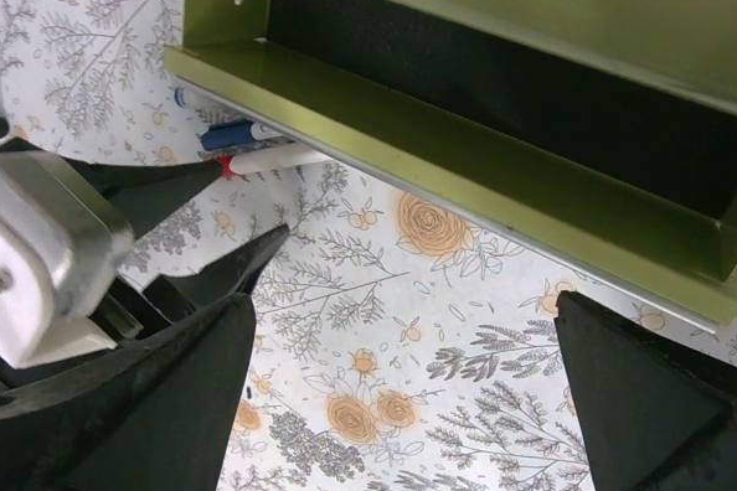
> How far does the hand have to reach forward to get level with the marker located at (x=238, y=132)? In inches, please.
The marker located at (x=238, y=132): 6.6 inches.
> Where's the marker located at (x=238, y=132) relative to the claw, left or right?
I'd say left.
